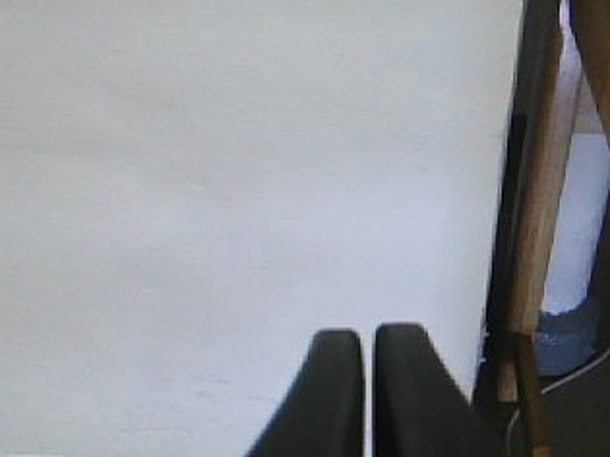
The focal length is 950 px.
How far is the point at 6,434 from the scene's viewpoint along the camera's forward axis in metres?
1.078

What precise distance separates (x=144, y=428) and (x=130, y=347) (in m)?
0.125

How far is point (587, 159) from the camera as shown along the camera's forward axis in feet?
3.622

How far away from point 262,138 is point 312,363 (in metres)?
0.709

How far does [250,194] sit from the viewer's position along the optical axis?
84.7 cm

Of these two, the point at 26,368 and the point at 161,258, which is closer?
the point at 161,258

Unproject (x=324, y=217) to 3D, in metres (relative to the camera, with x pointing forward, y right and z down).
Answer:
(0.859, 0.017, -0.009)

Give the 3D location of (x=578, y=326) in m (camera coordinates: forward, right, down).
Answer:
(1.326, 0.379, 0.136)

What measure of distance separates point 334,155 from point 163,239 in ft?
0.603

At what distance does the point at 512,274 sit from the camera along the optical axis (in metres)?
1.155

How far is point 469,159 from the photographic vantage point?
808mm

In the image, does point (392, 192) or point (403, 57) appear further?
point (392, 192)

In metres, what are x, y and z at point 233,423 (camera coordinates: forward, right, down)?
(1.047, -0.075, 0.206)

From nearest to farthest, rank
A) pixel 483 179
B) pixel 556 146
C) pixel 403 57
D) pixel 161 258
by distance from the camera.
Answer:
pixel 403 57
pixel 483 179
pixel 161 258
pixel 556 146

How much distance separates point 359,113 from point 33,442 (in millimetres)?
554

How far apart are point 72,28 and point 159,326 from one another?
0.329 meters

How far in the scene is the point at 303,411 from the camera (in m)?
0.096

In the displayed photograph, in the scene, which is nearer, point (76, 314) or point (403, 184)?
point (403, 184)

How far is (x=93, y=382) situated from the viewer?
1016 millimetres

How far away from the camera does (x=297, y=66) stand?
0.760 meters

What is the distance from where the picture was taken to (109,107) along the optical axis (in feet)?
2.616

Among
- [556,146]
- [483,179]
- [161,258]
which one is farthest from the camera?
[556,146]

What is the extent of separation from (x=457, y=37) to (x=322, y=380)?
0.663m
